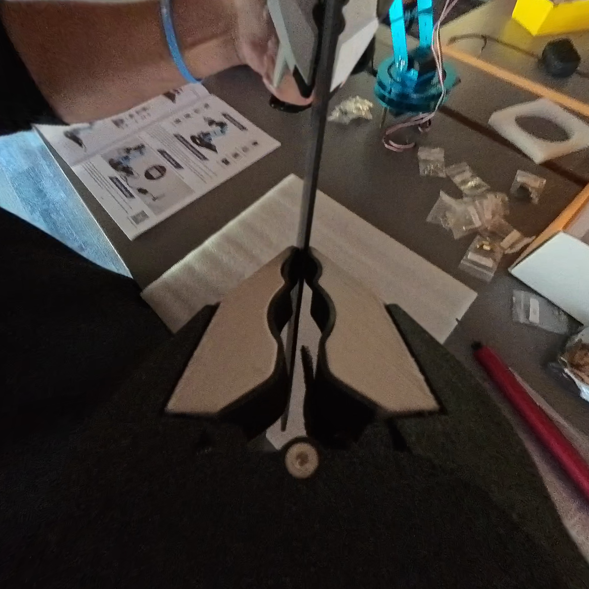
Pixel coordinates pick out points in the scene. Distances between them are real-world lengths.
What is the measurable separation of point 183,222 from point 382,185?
304mm

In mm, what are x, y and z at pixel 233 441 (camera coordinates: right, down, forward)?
(-12, 29, 60)

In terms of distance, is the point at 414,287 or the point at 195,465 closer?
the point at 195,465

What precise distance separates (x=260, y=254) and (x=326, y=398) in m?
0.323

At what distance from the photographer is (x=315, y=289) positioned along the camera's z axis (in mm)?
104

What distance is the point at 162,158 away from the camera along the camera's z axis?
1.555ft

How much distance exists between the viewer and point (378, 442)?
58mm

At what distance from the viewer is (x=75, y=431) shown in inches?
7.19

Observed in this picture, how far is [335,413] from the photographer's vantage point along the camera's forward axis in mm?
74

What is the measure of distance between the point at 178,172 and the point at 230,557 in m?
0.512

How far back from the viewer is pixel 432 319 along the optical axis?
33.3 cm

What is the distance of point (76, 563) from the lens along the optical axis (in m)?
0.044

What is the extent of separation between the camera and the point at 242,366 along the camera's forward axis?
0.076 meters

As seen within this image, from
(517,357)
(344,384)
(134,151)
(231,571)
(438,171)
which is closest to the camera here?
(231,571)

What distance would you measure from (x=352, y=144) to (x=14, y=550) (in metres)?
0.545

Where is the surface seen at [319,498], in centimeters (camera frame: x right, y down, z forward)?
(0.4, 3.3, 4.9)

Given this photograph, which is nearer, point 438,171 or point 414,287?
point 414,287

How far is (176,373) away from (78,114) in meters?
0.324

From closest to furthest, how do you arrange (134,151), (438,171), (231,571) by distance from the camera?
(231,571) → (438,171) → (134,151)

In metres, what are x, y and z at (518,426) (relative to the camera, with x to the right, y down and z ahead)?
(0.223, 0.129, 0.283)

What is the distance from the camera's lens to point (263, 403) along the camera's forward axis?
0.071m

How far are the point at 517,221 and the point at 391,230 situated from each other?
0.587 ft

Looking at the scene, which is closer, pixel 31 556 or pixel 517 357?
pixel 31 556
